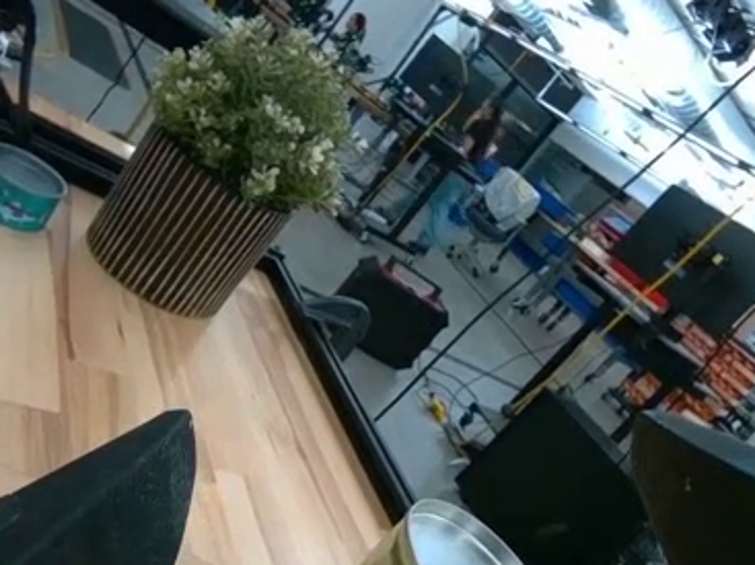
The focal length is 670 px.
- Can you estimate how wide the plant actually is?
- ~140 millimetres
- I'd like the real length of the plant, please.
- ~234 millimetres
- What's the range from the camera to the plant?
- ~479 millimetres
